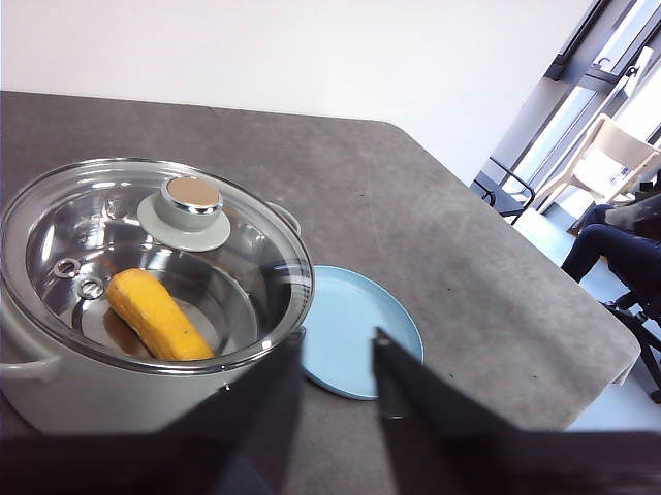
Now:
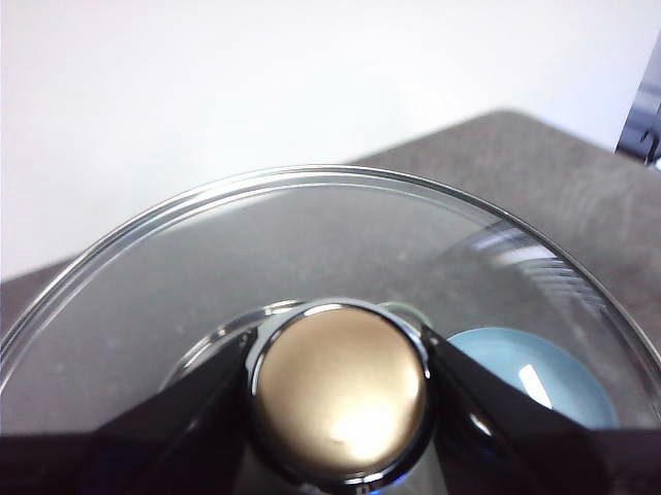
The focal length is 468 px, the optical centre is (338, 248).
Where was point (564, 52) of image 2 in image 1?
[448, 95]
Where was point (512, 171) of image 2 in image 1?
[386, 169]
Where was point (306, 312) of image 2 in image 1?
moved
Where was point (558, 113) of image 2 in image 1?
[429, 147]
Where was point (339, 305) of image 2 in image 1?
moved
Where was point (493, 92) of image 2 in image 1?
[387, 104]
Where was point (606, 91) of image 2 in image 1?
[469, 145]
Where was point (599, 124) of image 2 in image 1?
[456, 171]
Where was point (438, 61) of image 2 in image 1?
[352, 53]
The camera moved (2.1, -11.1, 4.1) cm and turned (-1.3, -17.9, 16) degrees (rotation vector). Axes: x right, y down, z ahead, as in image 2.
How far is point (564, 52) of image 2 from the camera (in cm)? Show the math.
Match in image 1: (448, 95)
Lens distortion: small
Without the rotation = (448, 95) rotated by (1.3, 17.9, -16) degrees = (562, 15)
Parallax in y = 15 - 52 = -37 px
Pixels from centre = 15 - 248 = -233 px
Depth = (focal length * move down - pixels from centre * move ahead) / parallax = (468 * (-11.1) - (-233) * 4.1) / (-37) = (-5194.8 - (-955.3)) / (-37) = -4239.5 / (-37) = 114.6 cm
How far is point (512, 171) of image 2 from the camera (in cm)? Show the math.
Match in image 1: (386, 169)
Lens distortion: small
Without the rotation = (386, 169) rotated by (1.3, 17.9, -16) degrees = (514, 119)
Parallax in y = 119 - 171 = -52 px
Pixels from centre = 119 - 248 = -129 px
Depth = (focal length * move down - pixels from centre * move ahead) / parallax = (468 * (-11.1) - (-129) * 4.1) / (-52) = (-5194.8 - (-528.9)) / (-52) = -4665.9 / (-52) = 89.7 cm
